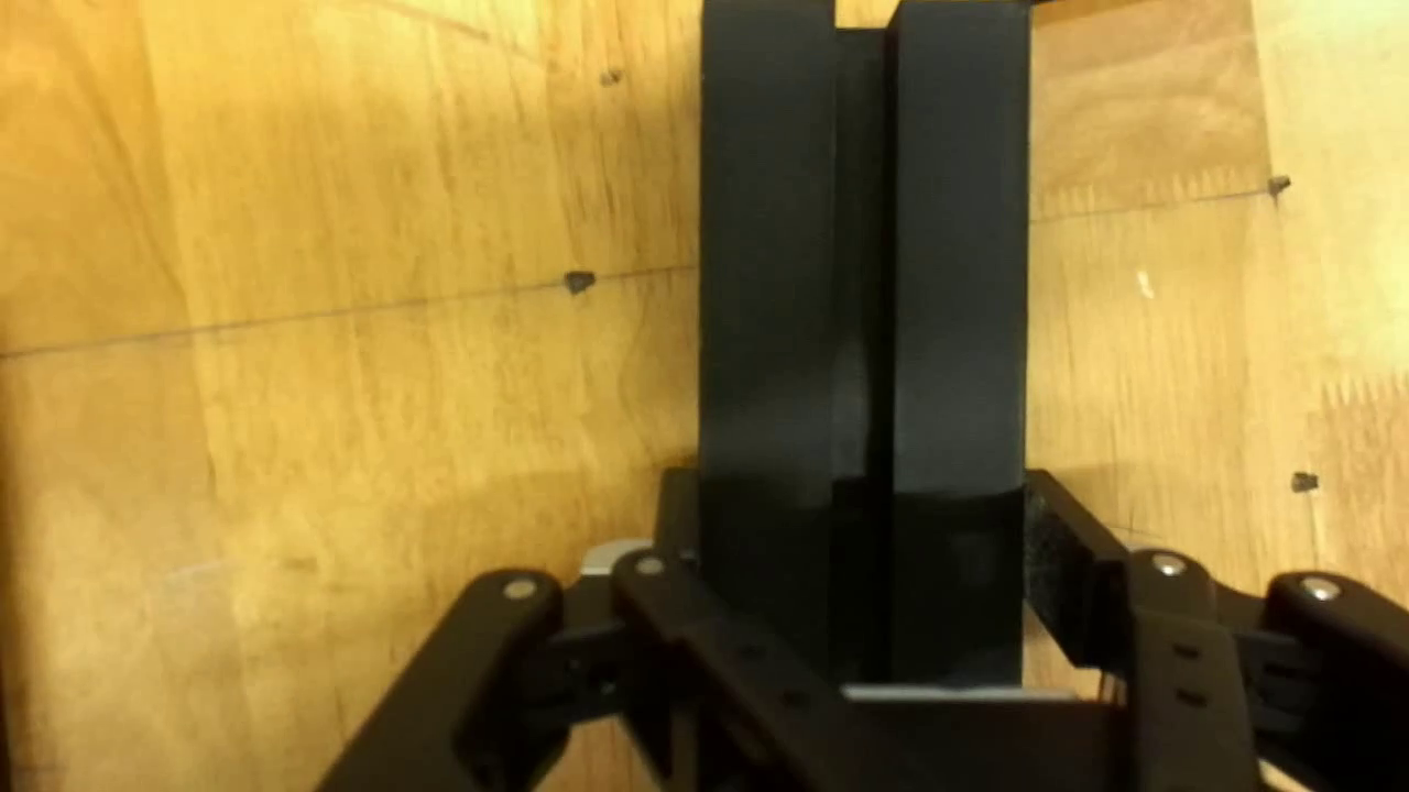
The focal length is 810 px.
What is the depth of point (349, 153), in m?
0.163
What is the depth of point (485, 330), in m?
0.165
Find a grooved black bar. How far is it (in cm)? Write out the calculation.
Position in the image: (961, 42)
Opposite edges: (895, 342), (1025, 342)
Apparent size = 1025 − 895 = 130 px
True size ≈ 2.4 cm
Distance from the camera = focal length × true size / apparent size = 810 × 2.4 / 130 = 15.0 cm
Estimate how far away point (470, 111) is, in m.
0.164
